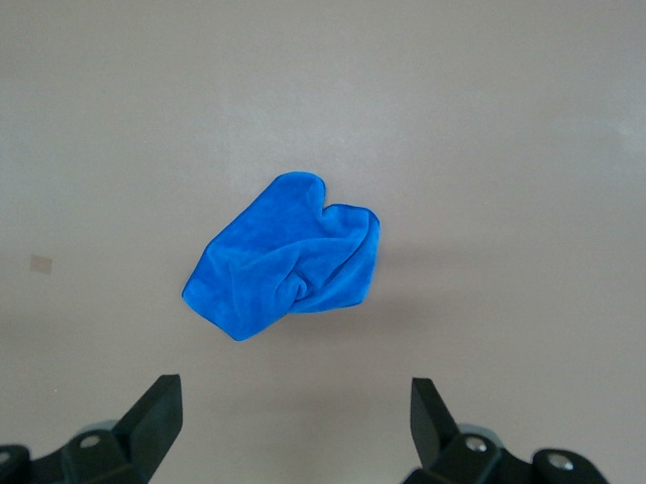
Are you pointing at the crumpled blue towel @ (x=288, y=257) closely enough that the miss is under 0.02 meters? -> nope
please estimate depth for the crumpled blue towel
(Unit: m) -> 0.542
